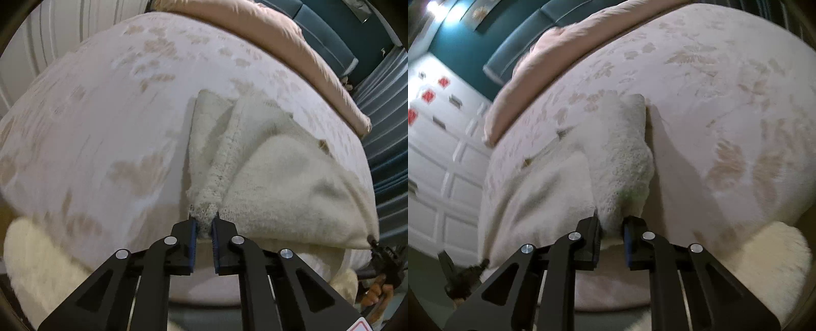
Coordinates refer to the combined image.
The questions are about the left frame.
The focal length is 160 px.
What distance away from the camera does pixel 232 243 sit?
2.90 inches

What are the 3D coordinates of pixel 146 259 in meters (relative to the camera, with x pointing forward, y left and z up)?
(0.060, 0.027, -0.041)

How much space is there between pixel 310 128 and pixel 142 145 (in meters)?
0.435

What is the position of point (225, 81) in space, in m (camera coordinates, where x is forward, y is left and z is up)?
(0.299, -0.043, 0.193)

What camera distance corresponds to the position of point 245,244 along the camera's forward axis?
73 mm

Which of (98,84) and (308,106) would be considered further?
(308,106)

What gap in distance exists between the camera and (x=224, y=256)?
0.228 feet

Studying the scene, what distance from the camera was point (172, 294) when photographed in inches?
5.20

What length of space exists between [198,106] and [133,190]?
0.496 ft

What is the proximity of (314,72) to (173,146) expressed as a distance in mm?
885

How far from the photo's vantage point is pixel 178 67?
0.860 feet

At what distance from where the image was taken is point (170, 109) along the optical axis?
215mm

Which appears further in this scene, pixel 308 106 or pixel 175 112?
pixel 308 106

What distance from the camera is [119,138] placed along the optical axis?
16.9 cm

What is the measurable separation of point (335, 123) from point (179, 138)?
0.785 meters

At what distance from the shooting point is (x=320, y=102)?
0.570 meters

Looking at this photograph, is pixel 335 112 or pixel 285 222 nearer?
pixel 285 222
